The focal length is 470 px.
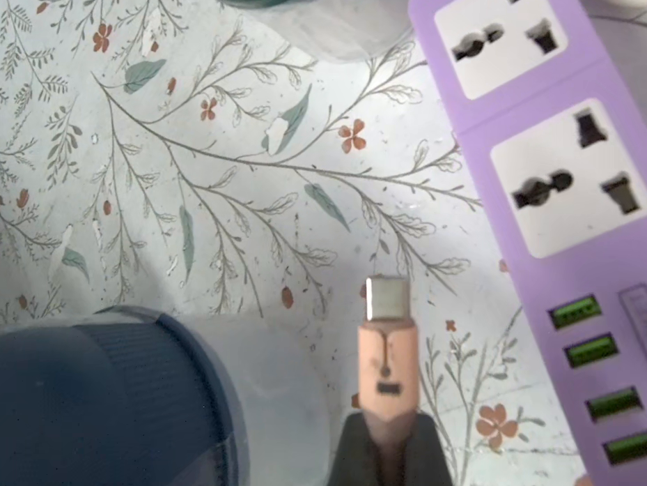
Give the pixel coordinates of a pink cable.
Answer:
(389, 371)

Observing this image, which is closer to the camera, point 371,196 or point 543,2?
point 543,2

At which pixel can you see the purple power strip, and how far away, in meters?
(594,216), 0.117 meters

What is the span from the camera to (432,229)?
0.173 m

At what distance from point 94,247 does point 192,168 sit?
7.5cm

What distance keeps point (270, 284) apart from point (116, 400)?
0.292 ft

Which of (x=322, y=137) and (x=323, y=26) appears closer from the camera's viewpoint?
(x=323, y=26)

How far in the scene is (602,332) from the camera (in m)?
0.115

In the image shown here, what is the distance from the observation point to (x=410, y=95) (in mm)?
183

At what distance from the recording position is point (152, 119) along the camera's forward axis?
0.865ft

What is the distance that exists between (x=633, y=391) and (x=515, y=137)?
69 millimetres

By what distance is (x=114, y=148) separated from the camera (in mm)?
277

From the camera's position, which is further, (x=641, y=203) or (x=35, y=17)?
(x=35, y=17)

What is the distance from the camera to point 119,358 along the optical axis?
0.448ft

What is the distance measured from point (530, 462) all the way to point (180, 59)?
0.239 m

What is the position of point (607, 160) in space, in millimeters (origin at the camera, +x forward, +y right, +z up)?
(116, 77, 21)

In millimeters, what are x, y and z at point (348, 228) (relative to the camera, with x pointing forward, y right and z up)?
(193, 11, 6)

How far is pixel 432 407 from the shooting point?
168 mm

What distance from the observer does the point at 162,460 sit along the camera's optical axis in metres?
0.130
